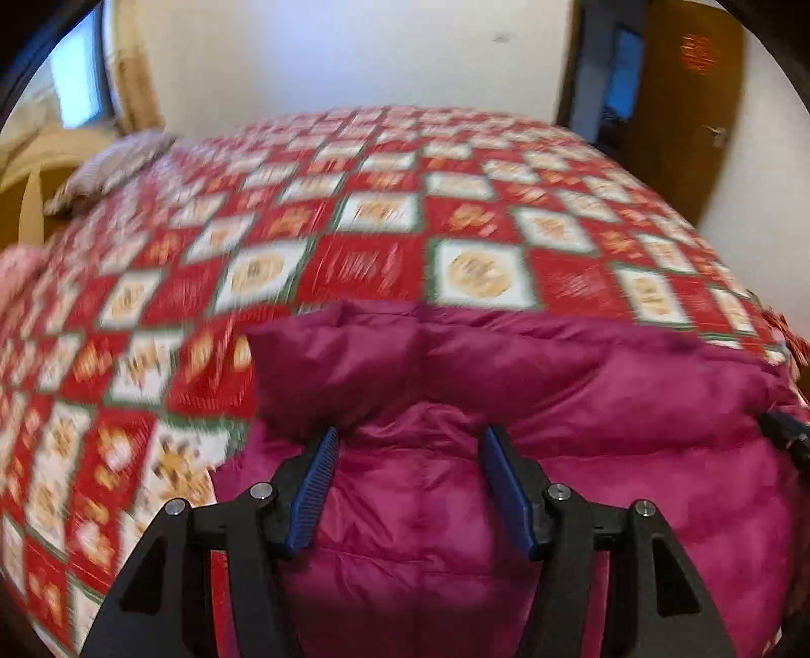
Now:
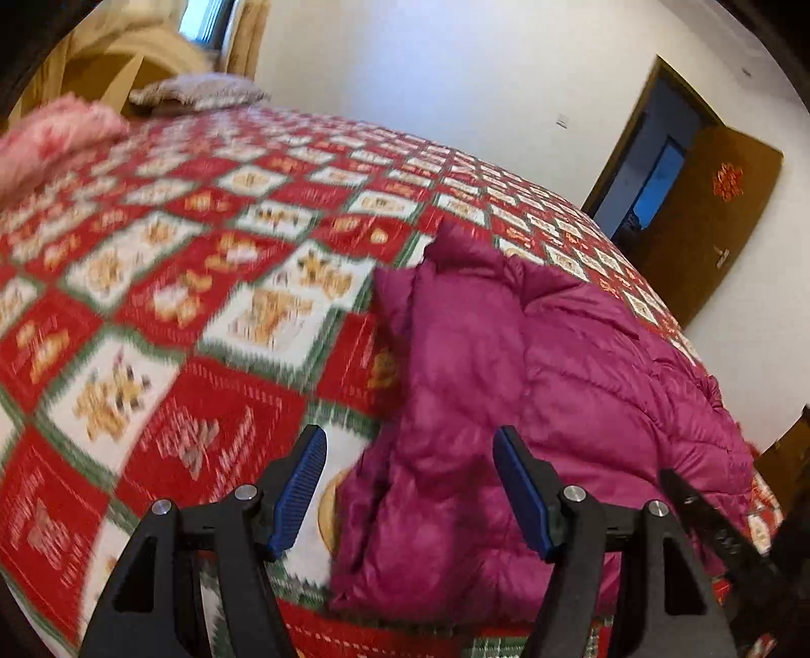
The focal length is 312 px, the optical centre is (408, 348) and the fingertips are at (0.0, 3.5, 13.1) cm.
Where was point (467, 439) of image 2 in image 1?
out of view
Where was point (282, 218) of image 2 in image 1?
[147, 367]
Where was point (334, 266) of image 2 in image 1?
[192, 454]
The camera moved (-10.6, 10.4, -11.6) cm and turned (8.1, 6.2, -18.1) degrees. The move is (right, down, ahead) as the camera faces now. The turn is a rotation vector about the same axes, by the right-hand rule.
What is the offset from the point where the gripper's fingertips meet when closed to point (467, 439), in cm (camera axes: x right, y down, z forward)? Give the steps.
In image 1: out of view, so can't triangulate
Depth: about 12.1 cm
Right of the camera: about 2.4 cm
Down from the camera: about 3.7 cm
From the fingertips = (right, down, depth) - fingertips = (2.4, 3.7, 12.1) - (0.0, 3.5, 13.1) = (2.4, 0.2, -1.0) cm
Between the fingers? maybe
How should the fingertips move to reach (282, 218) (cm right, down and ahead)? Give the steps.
In image 1: (147, 367)
Lens distortion: too large to triangulate
Depth: about 28.9 cm
Right of the camera: about -13.2 cm
Down from the camera: about -13.7 cm
From the fingertips = (right, down, depth) - fingertips = (-13.2, -13.7, 28.9) - (0.0, 3.5, 13.1) = (-13.2, -17.2, 15.8) cm
Between the fingers? no
